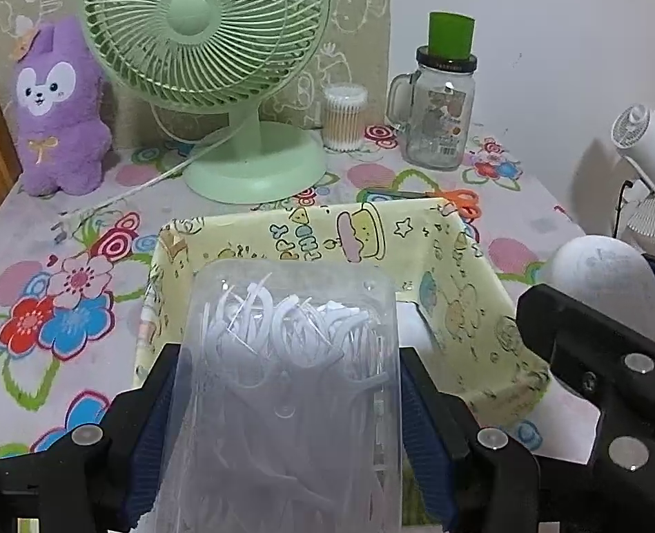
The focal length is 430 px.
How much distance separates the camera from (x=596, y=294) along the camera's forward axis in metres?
0.107

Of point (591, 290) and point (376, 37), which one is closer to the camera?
point (591, 290)

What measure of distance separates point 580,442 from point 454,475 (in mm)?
255

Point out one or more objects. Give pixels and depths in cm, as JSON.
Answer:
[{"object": "floral tablecloth", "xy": [40, 313], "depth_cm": 31.8}, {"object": "green desk fan", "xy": [212, 51], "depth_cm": 29.7}, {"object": "purple plush", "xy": [61, 113], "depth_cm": 39.7}, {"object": "yellow cartoon-print fabric basket", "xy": [481, 305], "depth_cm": 23.8}, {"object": "grey case", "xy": [607, 279], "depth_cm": 10.9}, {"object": "cotton-swab jar", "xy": [343, 116], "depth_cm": 50.3}]

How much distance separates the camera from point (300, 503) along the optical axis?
0.090 m

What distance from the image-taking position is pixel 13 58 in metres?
0.384

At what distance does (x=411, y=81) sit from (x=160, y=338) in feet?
1.330

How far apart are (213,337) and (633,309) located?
122 millimetres

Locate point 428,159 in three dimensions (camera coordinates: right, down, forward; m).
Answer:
(0.125, -0.128, 0.493)

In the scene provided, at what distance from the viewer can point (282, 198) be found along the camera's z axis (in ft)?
1.476

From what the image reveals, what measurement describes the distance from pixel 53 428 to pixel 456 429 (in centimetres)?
28.7

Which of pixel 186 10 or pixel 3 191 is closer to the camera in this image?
pixel 186 10

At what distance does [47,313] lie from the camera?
320mm

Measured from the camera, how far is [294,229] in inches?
10.89

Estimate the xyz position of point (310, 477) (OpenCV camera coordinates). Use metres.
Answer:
(-0.003, 0.051, 0.094)

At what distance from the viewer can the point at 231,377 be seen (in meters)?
0.103

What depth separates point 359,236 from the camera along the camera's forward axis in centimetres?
28.8

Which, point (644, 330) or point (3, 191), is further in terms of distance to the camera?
point (3, 191)
